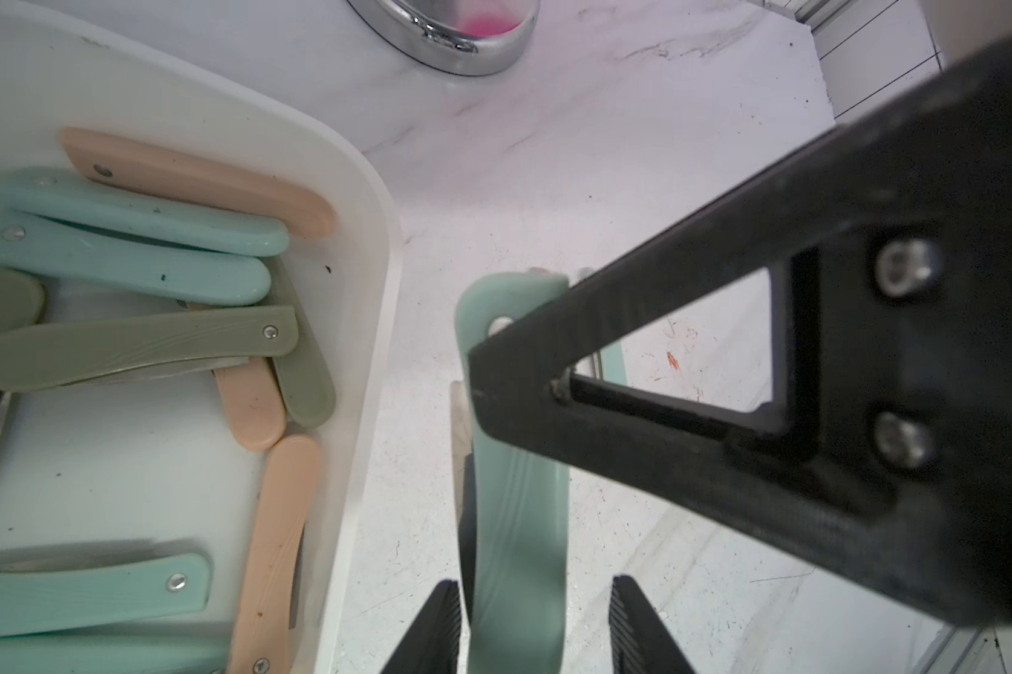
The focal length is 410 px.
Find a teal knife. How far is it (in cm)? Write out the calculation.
Position in the image: (106, 258)
Edge pixels: (115, 287), (124, 239)
Size in the image = √((124 - 115)² + (287 - 239)²) = 49 px
True size ≈ 1.9 cm
Depth = focal length · true size / size in the image = 410 · 1.9 / 49 = 15.9 cm
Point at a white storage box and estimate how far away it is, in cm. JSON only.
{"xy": [122, 469], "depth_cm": 16.6}
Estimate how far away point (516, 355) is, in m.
0.073
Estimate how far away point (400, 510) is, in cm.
21.5
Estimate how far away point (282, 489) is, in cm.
18.0
